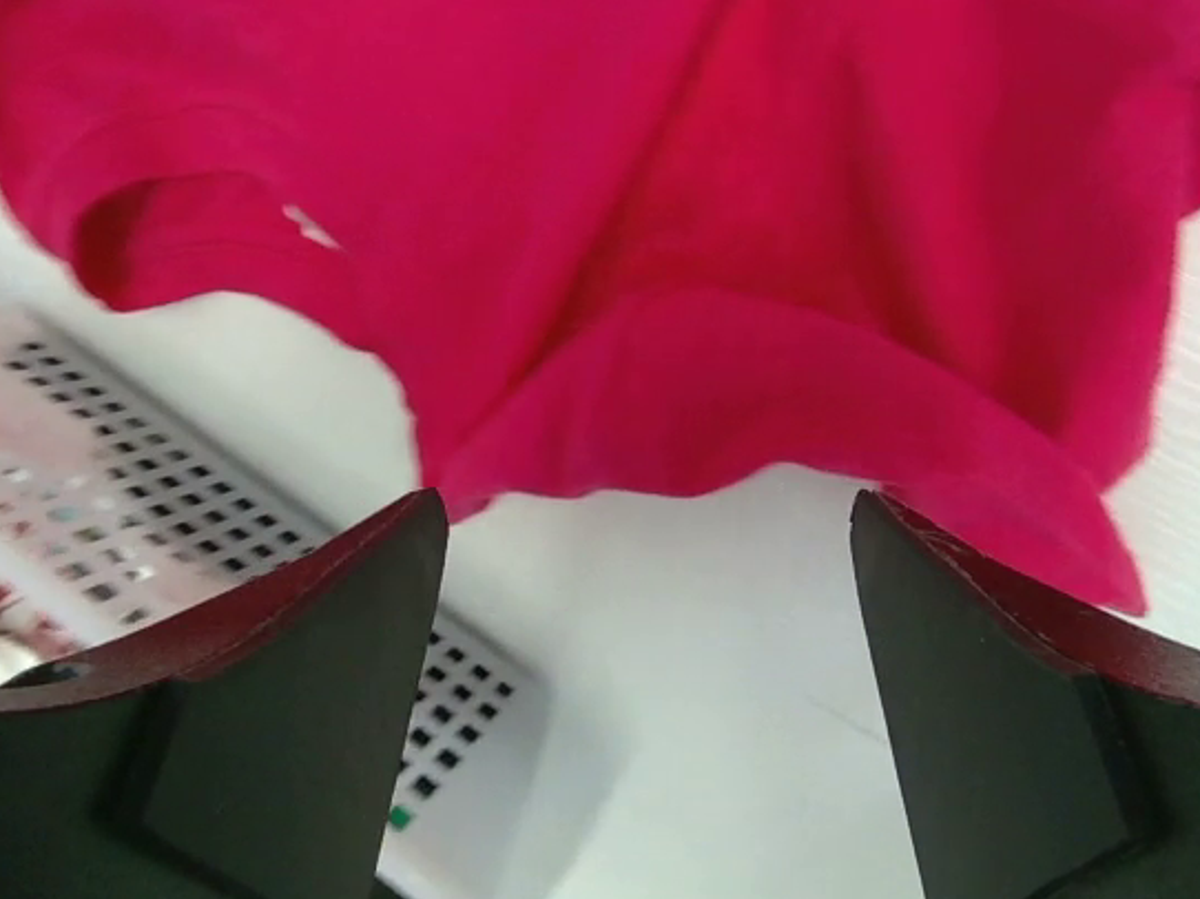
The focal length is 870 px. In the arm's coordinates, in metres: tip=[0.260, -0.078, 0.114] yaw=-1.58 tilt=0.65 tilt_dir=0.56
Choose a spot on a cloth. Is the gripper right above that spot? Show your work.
Cloth: at (696, 176)
Where the gripper would land: (707, 444)
Error right in the image ~ -0.025 m
Error up in the image ~ 0.047 m
Image right, in the arm's axes = (cos(yaw), sin(yaw)) = (cos(-1.58), sin(-1.58)) = (-0.009, -1.000)
Image up, in the arm's axes = (-sin(yaw), cos(yaw)) = (1.000, -0.009)
Move = error right * image right + error up * image up = -0.025 * (-0.009, -1.000) + 0.047 * (1.000, -0.009) = (0.047, 0.025) m
Target = tip + move = (0.260, -0.078) + (0.047, 0.025) = (0.307, -0.053) m
Length of the move = sqrt(0.047**2 + 0.025**2) = 0.053 m
Lined up (within 0.02 m)? 0.053 >= 0.02, so no
